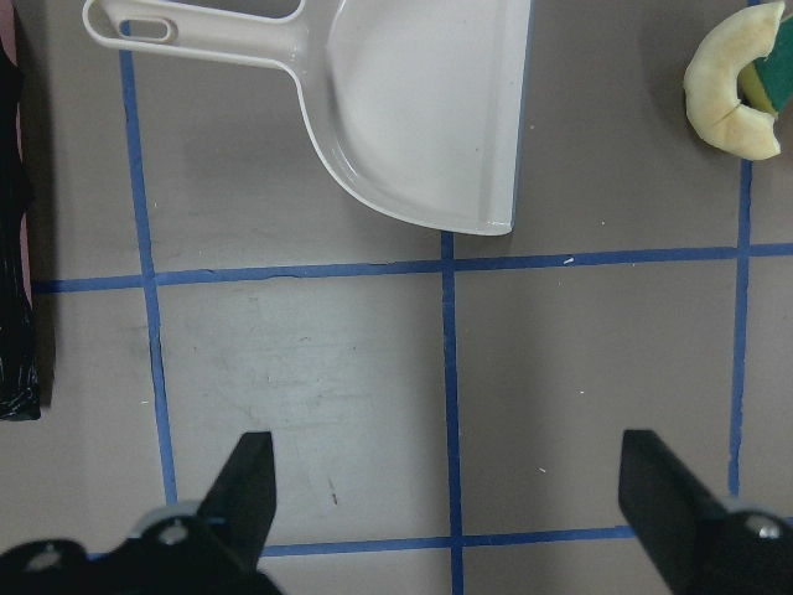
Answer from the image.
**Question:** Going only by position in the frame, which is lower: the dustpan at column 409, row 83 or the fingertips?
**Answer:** the fingertips

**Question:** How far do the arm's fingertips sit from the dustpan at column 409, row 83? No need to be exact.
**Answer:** 34 cm

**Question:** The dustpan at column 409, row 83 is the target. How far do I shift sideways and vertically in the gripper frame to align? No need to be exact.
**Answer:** left: 2 cm, up: 14 cm

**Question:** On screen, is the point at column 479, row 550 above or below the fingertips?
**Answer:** below

